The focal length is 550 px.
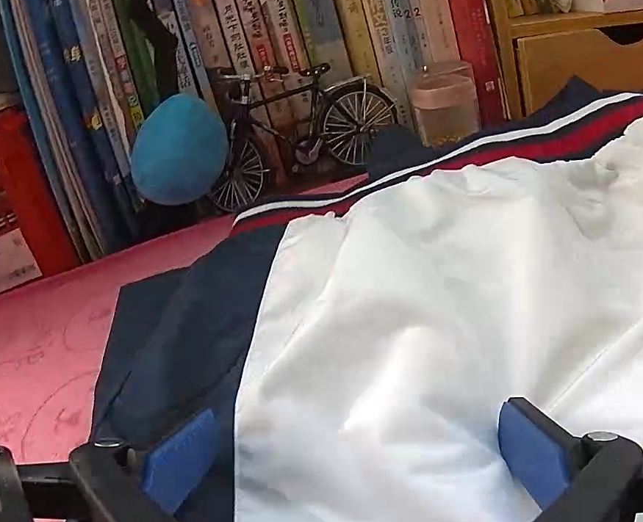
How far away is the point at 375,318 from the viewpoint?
0.160 m

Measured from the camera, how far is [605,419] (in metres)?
0.127

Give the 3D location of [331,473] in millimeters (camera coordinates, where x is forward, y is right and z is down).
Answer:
(130, 2, 53)

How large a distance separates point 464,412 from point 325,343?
4.4 cm

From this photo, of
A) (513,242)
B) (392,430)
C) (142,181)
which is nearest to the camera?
(392,430)

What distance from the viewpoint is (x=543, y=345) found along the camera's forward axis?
0.500 feet

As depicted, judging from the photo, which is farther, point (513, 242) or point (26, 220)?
point (26, 220)

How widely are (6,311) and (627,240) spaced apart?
1.303 feet

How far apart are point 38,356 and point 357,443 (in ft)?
0.790

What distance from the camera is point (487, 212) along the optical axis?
204 mm

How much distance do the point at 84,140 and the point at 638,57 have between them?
1.500ft

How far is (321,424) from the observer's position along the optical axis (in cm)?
14.0

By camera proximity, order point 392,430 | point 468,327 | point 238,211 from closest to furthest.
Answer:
point 392,430, point 468,327, point 238,211

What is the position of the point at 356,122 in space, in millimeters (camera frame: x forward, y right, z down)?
(420, 26, -108)

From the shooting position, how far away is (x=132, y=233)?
0.405m

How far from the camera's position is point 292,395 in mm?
146

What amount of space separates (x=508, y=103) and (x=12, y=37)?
38.4cm

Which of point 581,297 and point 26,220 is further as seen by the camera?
point 26,220

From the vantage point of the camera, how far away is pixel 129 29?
356 millimetres

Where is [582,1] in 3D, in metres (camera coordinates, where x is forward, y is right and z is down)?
(0.409, 0.227, -0.234)

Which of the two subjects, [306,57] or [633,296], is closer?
[633,296]

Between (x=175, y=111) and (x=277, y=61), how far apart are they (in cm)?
9.9

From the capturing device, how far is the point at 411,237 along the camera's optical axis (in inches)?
7.69
